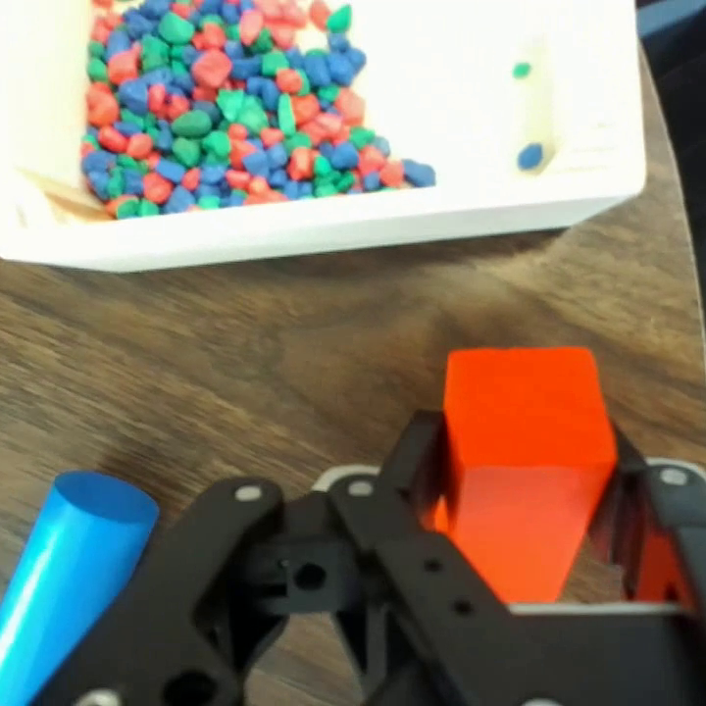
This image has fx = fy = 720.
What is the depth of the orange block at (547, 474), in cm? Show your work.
Physical span ≈ 3.1 cm
Edges: (447, 462), (608, 482)
Span in pixels = sqrt((608 - 447)^2 + (482 - 462)^2) = 162 px
Depth = focal length * physical span / span in pixels = 720 * 3.1 / 162 = 13.8 cm
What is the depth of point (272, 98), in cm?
19.3
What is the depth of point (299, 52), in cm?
19.9
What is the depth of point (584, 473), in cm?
13.8
